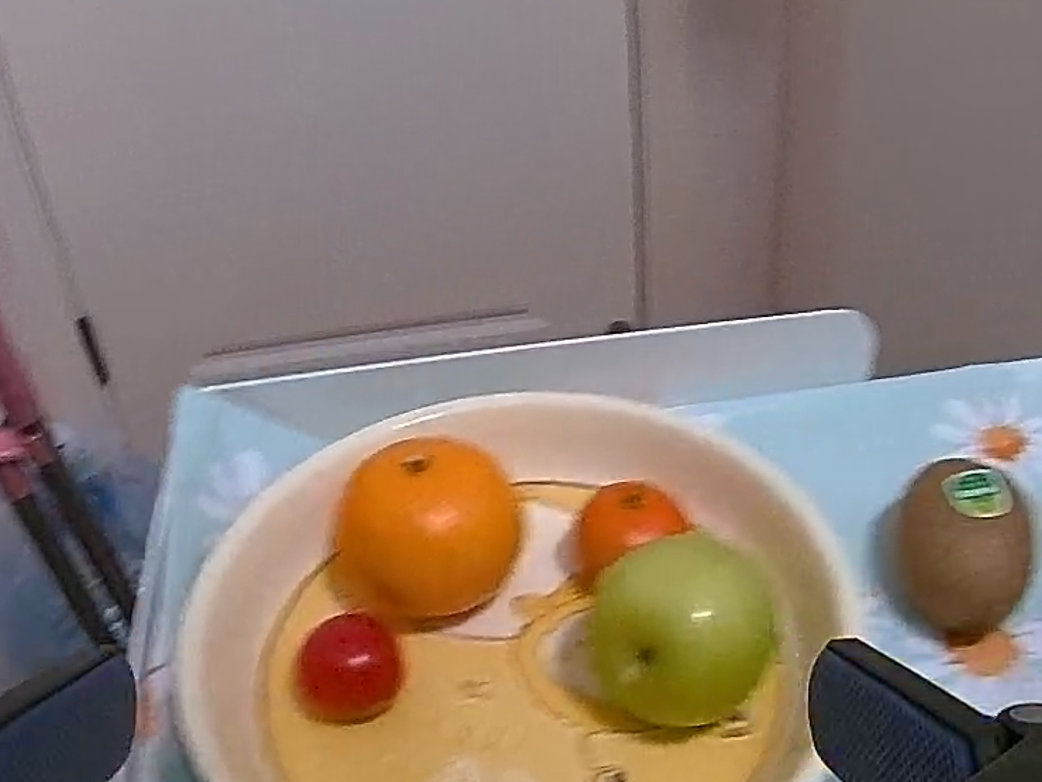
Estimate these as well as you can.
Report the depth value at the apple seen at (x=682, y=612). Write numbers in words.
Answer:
Twenty-seven centimetres
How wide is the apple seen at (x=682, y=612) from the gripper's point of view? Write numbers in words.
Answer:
Five centimetres
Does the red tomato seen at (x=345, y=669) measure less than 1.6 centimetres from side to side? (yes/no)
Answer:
No
